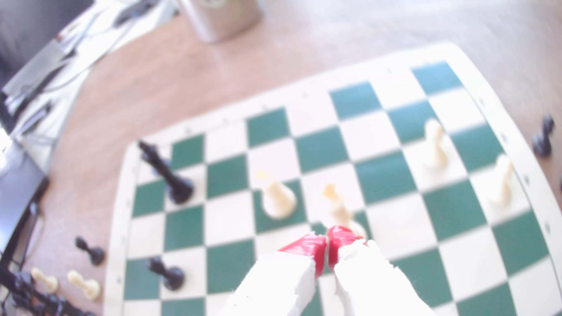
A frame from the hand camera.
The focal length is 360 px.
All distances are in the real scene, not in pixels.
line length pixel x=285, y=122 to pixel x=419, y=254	13.4 centimetres
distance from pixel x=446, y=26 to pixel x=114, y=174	33.2 centimetres
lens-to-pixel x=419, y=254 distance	18.3 centimetres
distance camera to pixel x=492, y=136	20.8 centimetres
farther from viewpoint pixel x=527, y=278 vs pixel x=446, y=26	pixel x=446, y=26
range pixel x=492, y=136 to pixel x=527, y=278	10.1 centimetres
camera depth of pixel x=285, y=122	26.1 centimetres
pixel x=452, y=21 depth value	28.7 centimetres
